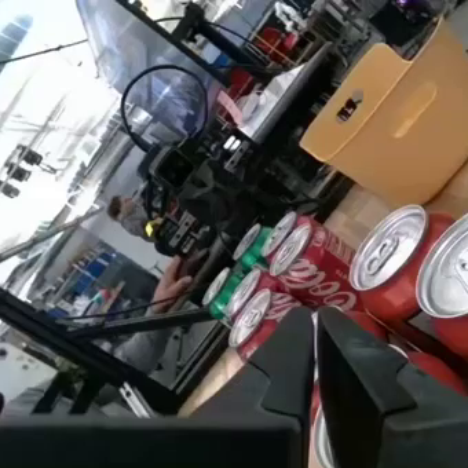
In this image, the red can near (269, 304) sits on the gripper's left.
The side-to-side move that centers the gripper on the yellow bin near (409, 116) is 13 cm to the right.
To be level with the yellow bin, the gripper must still advance 36 cm.
